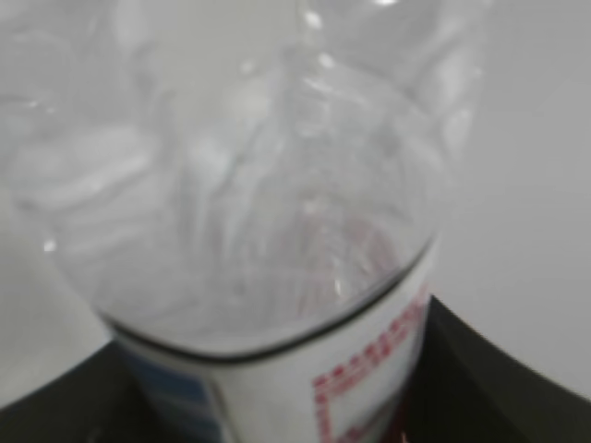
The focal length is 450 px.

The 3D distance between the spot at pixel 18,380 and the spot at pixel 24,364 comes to 0.3 in.
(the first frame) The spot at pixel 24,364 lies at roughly 8.2 in from the camera.
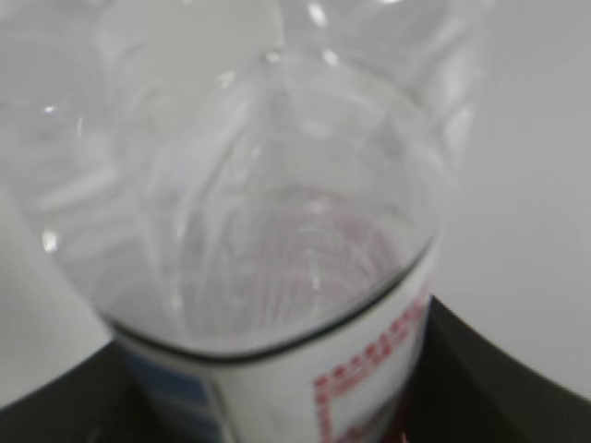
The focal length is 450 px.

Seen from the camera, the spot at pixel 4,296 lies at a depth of 8.4 in.
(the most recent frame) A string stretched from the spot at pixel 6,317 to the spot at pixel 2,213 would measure 1.9 in.
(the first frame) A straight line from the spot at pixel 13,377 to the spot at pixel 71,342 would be 1.4 in long.
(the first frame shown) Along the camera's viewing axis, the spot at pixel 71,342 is 9.2 in out.
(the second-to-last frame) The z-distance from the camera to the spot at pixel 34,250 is 8.6 in.
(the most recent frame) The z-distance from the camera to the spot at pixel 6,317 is 8.4 in.
